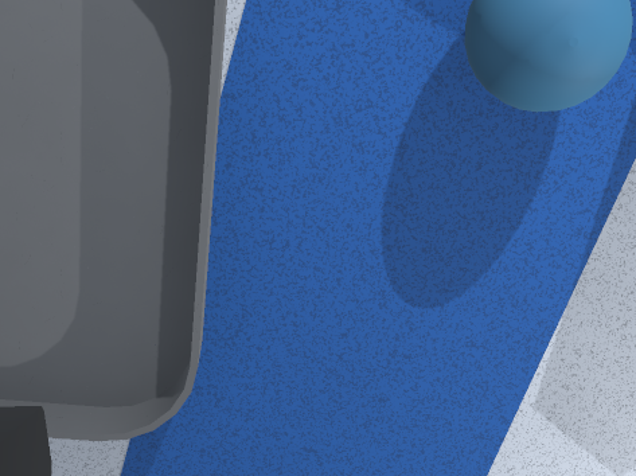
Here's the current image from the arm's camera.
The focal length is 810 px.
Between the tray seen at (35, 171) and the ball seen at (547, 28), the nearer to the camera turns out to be the ball.
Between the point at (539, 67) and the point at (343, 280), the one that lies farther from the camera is the point at (343, 280).
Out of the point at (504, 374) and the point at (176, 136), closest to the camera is the point at (176, 136).
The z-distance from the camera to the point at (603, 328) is 43.6 cm.
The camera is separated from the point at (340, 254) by 41.2 cm.
